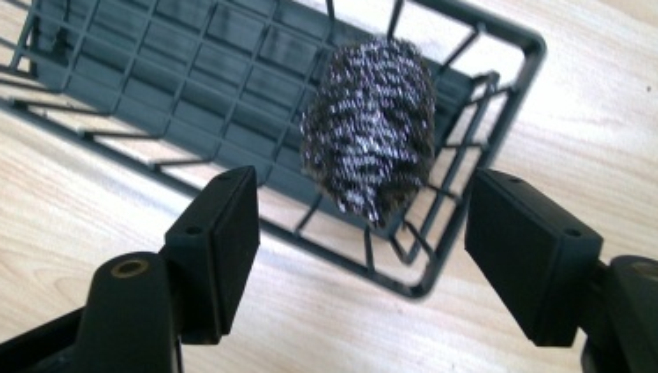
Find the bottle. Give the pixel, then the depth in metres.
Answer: bottle not visible
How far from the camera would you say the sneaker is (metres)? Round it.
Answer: no sneaker in this image
How much is the distance from point (32, 36) to point (14, 37) (metres)? Round it.
Answer: 0.03
Can you see whether point (196, 129) or the steel scourer is farther from the camera?
Answer: point (196, 129)
